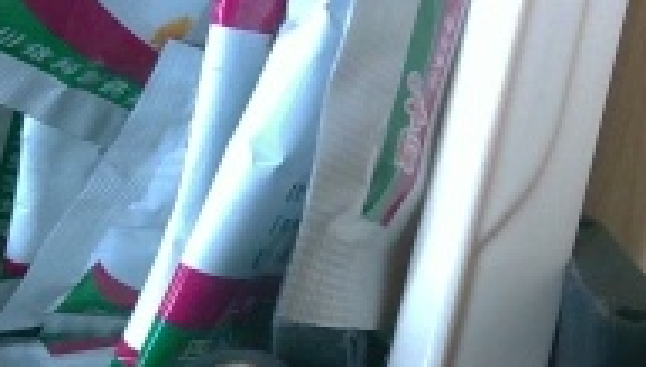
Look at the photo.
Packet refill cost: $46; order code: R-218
Q: How much distance separates the camera from the spot @ (506, 176) in inches? A rough figure will do.
A: 3 inches
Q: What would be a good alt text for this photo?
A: A close-up of white packets with green and magenta bands beside a long, pale object.
Q: The spot @ (220, 92) — depth in inches? A rough figure will do.
A: 4 inches
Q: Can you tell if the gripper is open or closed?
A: No, it isn't clear from this view.
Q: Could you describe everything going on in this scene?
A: Several slim white packets with green and magenta markings are crowded together at an angle, some with printed characters on them. A long, pale, smooth object runs along their right side, with a dark object near the lower right. A brown surface shows at the right edge.
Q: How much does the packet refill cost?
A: $46
